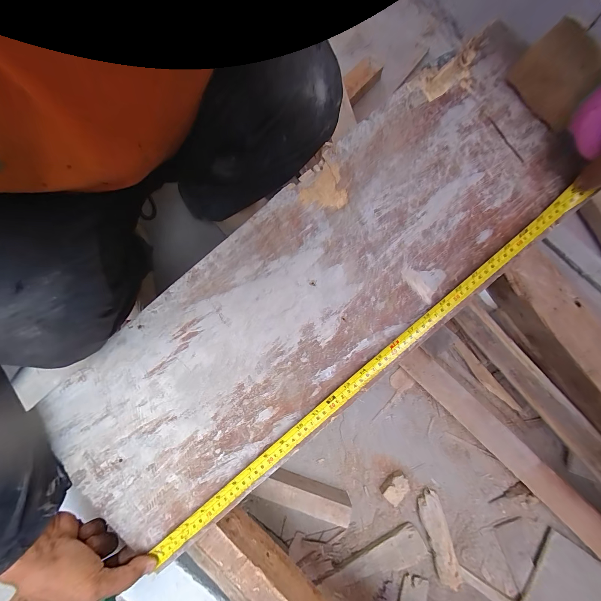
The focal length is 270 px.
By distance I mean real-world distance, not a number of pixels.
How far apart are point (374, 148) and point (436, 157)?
78 mm

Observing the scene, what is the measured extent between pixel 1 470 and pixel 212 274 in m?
0.278

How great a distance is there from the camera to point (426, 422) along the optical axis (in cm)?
60.1

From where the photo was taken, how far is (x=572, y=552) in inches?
20.55

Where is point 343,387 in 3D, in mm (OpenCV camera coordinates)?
(52, 106, 333)

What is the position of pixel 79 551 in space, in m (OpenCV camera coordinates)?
(-0.232, 0.264, 0.287)

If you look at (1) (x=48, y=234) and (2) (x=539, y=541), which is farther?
(2) (x=539, y=541)

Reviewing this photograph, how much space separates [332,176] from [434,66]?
0.801 meters

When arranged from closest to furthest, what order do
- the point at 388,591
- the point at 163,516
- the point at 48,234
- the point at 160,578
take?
the point at 48,234 → the point at 163,516 → the point at 160,578 → the point at 388,591

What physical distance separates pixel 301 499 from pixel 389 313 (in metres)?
0.413

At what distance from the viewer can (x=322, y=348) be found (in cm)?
33.5

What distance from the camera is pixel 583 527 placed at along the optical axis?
0.517m

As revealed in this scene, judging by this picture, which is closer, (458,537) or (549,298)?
(549,298)

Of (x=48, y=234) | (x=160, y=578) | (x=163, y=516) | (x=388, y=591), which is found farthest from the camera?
(x=388, y=591)

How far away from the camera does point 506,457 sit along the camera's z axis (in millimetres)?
536

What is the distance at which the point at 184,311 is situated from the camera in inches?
13.15

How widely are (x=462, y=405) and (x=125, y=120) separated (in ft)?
2.217

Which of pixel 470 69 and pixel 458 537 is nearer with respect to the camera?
pixel 470 69

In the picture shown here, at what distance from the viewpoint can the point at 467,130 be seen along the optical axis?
0.341m

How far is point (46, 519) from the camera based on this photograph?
287 mm

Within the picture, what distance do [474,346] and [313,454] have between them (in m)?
0.421

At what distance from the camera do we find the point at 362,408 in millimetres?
601

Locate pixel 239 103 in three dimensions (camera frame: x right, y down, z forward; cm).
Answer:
(-6.4, -20.8, 28.8)
